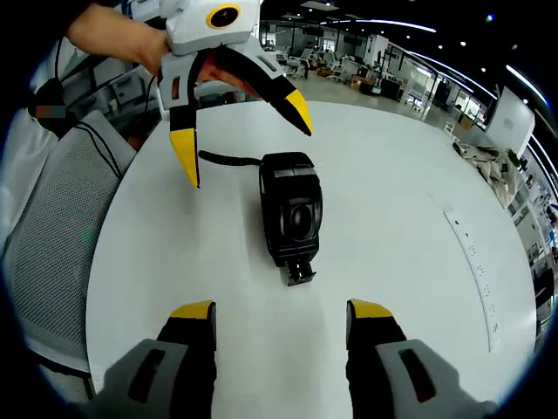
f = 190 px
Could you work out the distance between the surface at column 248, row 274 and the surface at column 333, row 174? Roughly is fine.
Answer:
19 centimetres.
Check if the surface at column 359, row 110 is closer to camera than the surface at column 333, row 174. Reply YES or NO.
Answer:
NO.
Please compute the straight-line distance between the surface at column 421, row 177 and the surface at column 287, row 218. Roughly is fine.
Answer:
33 centimetres.
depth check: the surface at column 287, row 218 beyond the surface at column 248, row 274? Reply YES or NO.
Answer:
NO.
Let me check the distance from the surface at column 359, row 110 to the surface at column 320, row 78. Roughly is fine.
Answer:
460 centimetres.
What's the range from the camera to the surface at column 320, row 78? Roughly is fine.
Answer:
369 centimetres.
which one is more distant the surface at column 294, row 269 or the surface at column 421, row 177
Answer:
The surface at column 421, row 177.
